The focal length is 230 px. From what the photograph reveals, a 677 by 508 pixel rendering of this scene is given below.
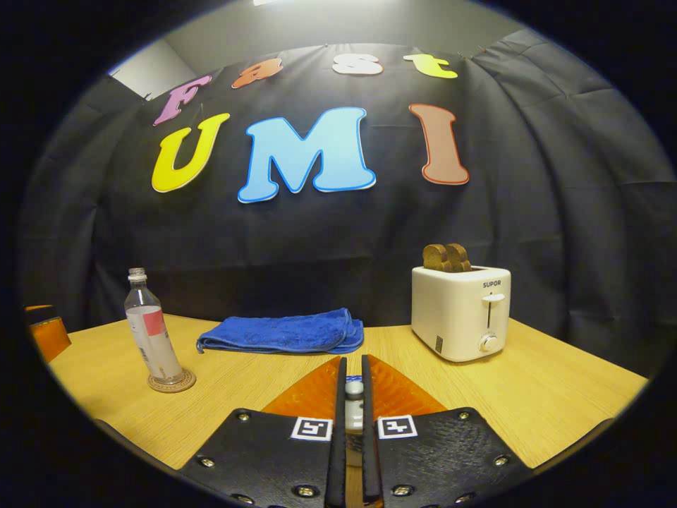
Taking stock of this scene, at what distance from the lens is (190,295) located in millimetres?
559

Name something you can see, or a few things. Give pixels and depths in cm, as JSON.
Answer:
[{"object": "teapot lid", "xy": [354, 388], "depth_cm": 9.7}]

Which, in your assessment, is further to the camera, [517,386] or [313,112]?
[313,112]

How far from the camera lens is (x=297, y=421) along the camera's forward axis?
6.2 centimetres

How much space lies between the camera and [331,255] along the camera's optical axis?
0.524 metres

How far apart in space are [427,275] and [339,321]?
0.216 m

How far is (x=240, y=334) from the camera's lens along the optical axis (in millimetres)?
417

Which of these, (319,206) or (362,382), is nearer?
(362,382)

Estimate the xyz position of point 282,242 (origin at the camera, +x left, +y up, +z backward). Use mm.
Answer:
(134, 32, -528)

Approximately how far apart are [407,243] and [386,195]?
0.464ft

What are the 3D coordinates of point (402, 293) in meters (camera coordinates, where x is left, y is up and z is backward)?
(-0.152, -0.108, -0.516)

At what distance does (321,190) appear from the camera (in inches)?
20.67

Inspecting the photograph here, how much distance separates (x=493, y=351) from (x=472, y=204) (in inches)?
16.95

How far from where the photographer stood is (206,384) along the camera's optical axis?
0.247m

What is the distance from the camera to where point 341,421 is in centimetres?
6.8

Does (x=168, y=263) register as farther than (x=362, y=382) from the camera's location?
Yes

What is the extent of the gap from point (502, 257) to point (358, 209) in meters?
0.422

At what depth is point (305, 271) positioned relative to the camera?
1.735 ft
